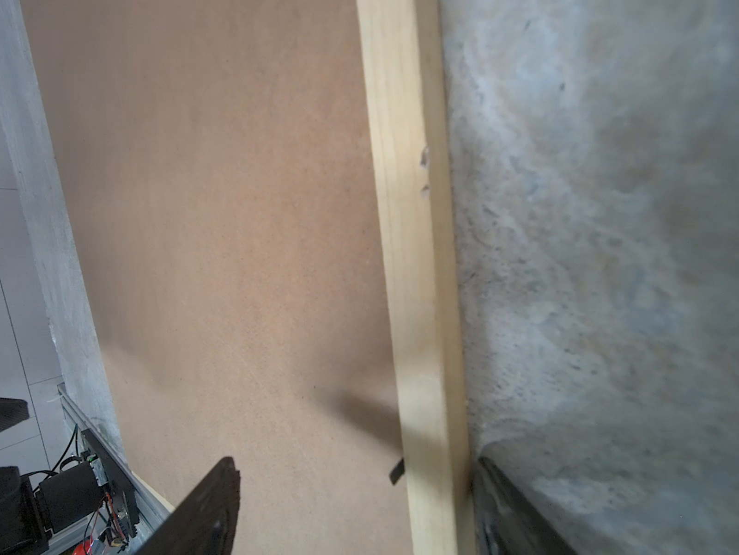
### Is the surface at (300, 395) in excess of 0.07 metres from the lens? Answer in JSON.
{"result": true}

### Is the surface at (633, 224) in excess of 0.029 metres from the lens? Answer in JSON.
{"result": true}

### Is the surface at (293, 114) in excess of 0.056 metres from the lens? Answer in JSON.
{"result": true}

### Is the surface at (572, 437) in excess of 0.049 metres from the lens? Answer in JSON.
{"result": true}

### Is the surface at (72, 527) in excess of 0.68 metres from the lens? Answer in JSON.
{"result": false}

### Is the surface at (542, 217) in excess of 0.05 metres from the lens? Answer in JSON.
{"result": true}

### How far is the surface at (300, 395) located from the surface at (72, 527)? Measure in metres. Answer in JSON.
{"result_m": 0.49}

